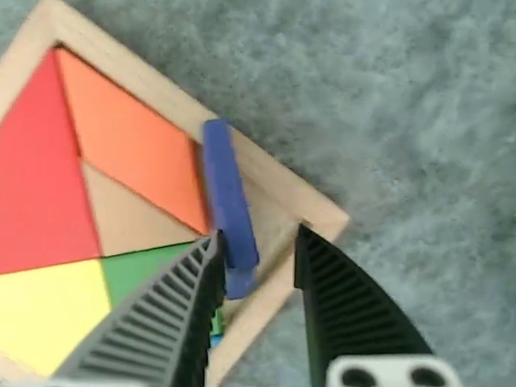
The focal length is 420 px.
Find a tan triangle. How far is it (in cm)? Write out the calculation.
Position in the image: (130, 224)
Edges: (104, 255), (141, 198)
Apparent size = √((141 − 104)² + (255 − 198)²) = 68 px
Physical size ≈ 2.3 cm
Depth = focal length × physical size / apparent size = 420 × 2.3 / 68 = 14.2 cm
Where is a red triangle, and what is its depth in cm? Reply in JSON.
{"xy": [32, 222], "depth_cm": 13.4}
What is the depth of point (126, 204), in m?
0.134
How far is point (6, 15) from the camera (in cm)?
13.0
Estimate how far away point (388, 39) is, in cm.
13.6
